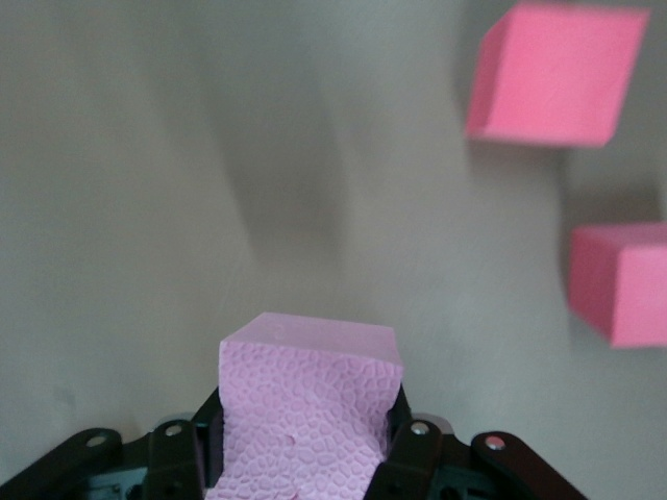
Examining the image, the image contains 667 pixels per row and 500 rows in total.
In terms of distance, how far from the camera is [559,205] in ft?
0.897

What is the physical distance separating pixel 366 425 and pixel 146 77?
0.274 metres

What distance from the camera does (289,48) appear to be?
26.6 centimetres

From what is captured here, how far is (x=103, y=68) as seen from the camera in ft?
0.922

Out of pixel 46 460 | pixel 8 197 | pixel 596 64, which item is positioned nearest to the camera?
pixel 46 460

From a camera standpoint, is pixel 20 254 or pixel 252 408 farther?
pixel 20 254

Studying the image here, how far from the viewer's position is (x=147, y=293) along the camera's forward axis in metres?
0.322

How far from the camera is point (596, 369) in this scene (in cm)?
30.0

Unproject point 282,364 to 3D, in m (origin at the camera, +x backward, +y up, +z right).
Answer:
(-0.126, -0.034, -0.017)

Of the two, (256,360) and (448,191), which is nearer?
(256,360)

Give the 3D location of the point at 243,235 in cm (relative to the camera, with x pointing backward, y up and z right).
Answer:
(-30.2, 1.4, -7.0)

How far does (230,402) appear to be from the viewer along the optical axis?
0.414ft

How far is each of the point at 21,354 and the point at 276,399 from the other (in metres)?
0.344

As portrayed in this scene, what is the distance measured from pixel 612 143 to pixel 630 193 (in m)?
0.036

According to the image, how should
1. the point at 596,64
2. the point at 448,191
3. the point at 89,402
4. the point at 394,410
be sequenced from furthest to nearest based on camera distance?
1. the point at 89,402
2. the point at 448,191
3. the point at 596,64
4. the point at 394,410

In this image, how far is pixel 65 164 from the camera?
302 mm

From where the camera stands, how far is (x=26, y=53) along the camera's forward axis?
28.4cm

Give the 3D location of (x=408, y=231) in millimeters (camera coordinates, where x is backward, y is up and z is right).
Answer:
(-288, 16, 51)

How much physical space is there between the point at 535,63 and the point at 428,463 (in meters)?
0.197

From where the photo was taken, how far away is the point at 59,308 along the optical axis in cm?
33.5

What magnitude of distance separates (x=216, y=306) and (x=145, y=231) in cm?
7.9

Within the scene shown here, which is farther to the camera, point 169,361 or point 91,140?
point 169,361

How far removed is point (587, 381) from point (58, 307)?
1.398 feet
